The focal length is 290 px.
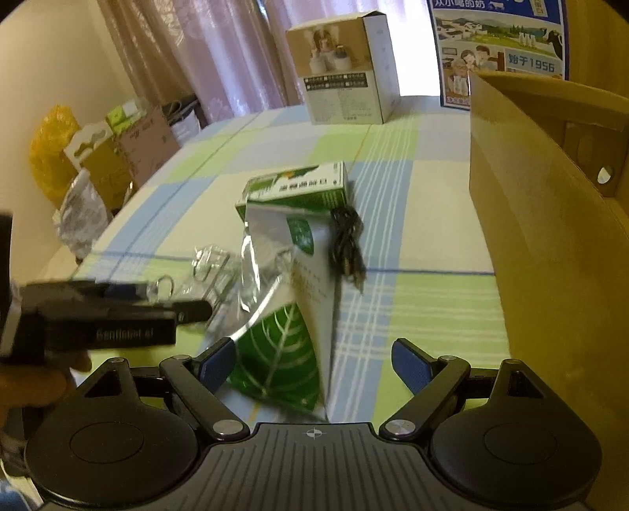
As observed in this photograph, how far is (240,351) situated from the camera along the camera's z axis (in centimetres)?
16.4

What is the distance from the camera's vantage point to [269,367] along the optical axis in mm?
164

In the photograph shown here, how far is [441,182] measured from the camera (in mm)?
281

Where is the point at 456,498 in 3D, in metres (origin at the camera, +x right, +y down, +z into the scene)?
(0.025, 0.039, 0.035)

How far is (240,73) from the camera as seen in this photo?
118.2 cm

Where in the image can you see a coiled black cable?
(348, 244)

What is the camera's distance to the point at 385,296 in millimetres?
212

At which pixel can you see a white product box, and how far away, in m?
(346, 74), 0.363 m

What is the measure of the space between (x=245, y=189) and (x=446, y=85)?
1.225ft

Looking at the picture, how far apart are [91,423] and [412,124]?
0.470 metres

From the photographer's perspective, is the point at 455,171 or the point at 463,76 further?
the point at 463,76

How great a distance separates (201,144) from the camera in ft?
1.827

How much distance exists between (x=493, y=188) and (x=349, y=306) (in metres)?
0.137

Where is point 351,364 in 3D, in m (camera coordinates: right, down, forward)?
(0.025, 0.059, 0.184)

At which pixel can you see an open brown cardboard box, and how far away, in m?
(550, 244), 0.094 m

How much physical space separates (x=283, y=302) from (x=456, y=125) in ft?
1.231

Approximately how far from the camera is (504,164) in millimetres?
141

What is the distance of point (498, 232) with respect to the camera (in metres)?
0.176

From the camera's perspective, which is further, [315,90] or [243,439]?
[315,90]

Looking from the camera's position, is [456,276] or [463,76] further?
[463,76]
